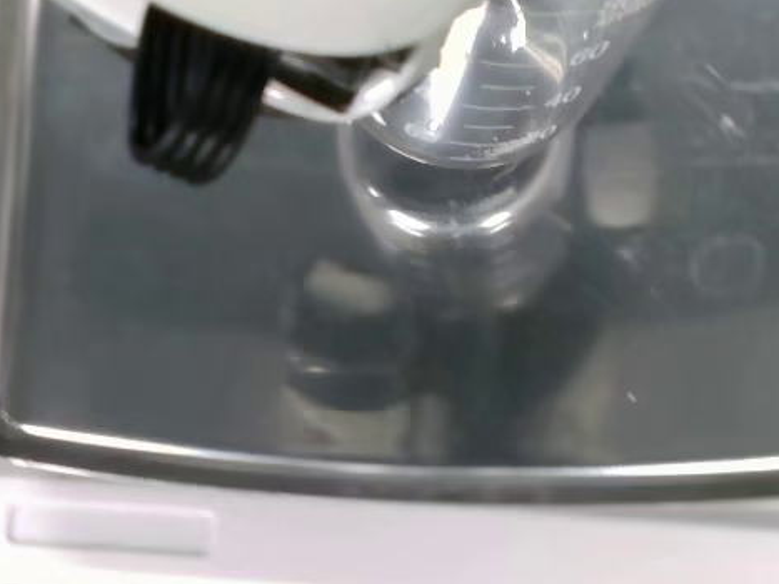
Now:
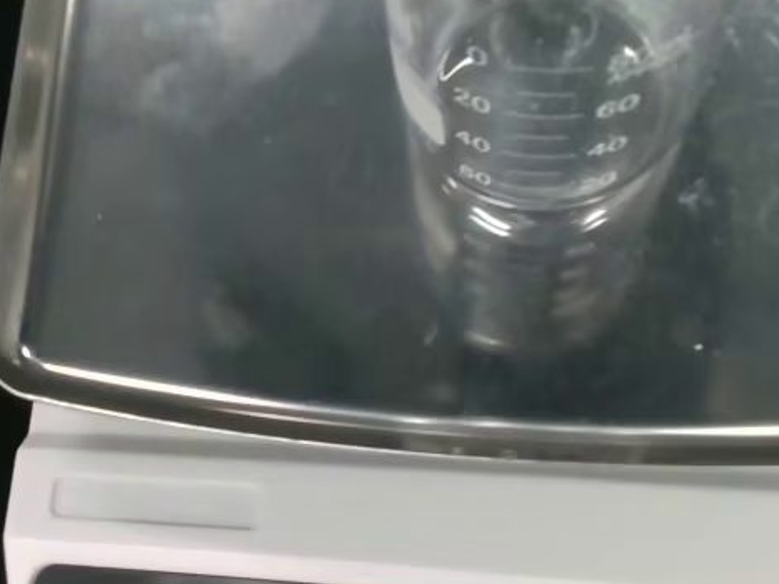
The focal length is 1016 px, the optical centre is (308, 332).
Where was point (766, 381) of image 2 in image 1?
[685, 430]
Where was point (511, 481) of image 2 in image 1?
[449, 510]
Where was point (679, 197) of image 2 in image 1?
[618, 250]
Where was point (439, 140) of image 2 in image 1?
moved
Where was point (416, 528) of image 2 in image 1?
[360, 553]
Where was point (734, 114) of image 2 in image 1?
[665, 173]
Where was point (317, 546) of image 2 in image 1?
[267, 570]
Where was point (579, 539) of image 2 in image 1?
[510, 565]
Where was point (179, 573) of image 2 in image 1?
out of view
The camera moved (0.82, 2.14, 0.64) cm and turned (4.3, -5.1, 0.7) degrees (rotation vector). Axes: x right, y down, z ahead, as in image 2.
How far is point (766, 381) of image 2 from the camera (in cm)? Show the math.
Same point in image 1: (685, 430)
Lens distortion: small
With the camera's turn undone = (685, 430) rotated by (-4.3, 5.1, -0.7) degrees = (798, 508)
Parallax in y = 508 - 381 = 127 px
Pixels from centre = 508 - 332 = 176 px
Depth = (focal length * move down - pixels from centre * move ahead) / parallax = (1016 * 2.14 - 176 * 0.64) / 127 = (2174.24 - 112.64) / 127 = 2061.6 / 127 = 16.2 cm
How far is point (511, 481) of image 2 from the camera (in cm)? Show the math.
Same point in image 1: (449, 510)
Lens distortion: small
With the camera's turn undone = (449, 510) rotated by (-4.3, 5.1, -0.7) degrees = (548, 591)
Parallax in y = 591 - 481 = 110 px
Pixels from centre = 591 - 332 = 259 px
Depth = (focal length * move down - pixels from centre * move ahead) / parallax = (1016 * 2.14 - 259 * 0.64) / 110 = (2174.24 - 165.76) / 110 = 2008.48 / 110 = 18.3 cm
